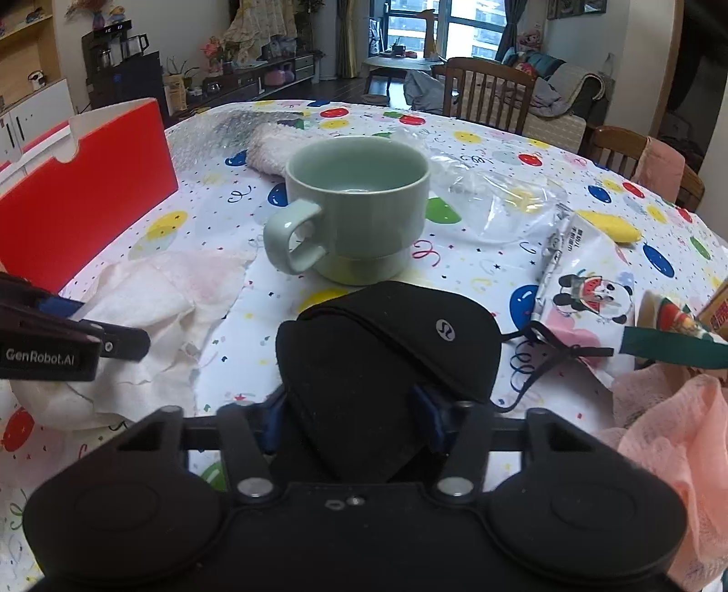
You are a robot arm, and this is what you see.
- Does the pale green mug at (337,175) have a width larger than 0.063 meters? True or false?
- True.
- Tell me how far it is between the yellow sponge at (615,227) and the red-sided cardboard box at (89,181).
- 0.494 meters.
- What's the range from the camera to the red-sided cardboard box at (89,181)?
- 0.212 meters.
